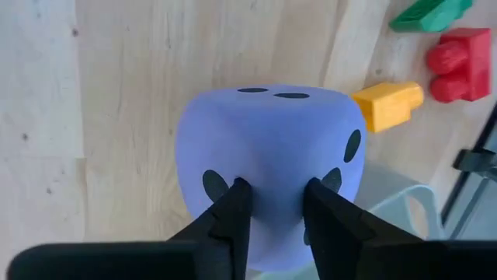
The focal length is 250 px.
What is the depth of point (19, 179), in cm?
19.1
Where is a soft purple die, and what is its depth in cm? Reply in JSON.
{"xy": [276, 134], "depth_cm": 9.7}
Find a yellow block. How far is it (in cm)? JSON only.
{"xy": [387, 100], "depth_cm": 21.4}
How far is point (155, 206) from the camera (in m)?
0.232
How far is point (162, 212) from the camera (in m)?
0.237
